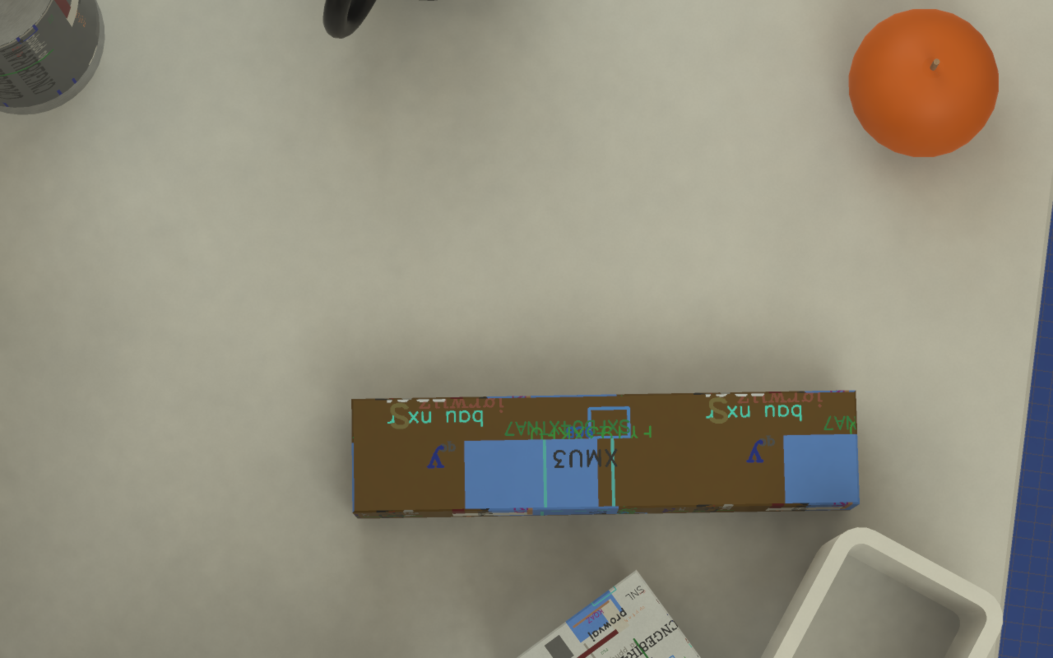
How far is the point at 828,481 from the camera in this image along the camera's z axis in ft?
3.702

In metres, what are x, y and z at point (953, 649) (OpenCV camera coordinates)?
(0.173, 0.130, 1.137)

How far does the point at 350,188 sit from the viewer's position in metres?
1.182

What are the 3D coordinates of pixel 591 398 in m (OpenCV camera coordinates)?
(0.026, 0.028, 1.133)

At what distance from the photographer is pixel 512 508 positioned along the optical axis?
1.128m

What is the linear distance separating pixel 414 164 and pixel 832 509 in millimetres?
227

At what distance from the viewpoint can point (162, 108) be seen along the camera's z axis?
118.7cm

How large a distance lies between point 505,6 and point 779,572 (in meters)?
0.266

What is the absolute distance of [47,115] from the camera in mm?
1187

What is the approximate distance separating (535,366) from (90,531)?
0.197m

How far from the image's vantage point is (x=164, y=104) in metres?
1.188

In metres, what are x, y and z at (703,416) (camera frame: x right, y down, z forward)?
(0.072, 0.035, 1.132)

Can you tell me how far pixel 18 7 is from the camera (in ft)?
3.451

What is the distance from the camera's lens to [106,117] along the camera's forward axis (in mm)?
1187

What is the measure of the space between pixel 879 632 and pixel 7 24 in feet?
1.404

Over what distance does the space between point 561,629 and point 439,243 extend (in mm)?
179

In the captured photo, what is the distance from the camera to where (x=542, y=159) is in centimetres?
118.4

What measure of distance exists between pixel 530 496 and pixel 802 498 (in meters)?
0.109
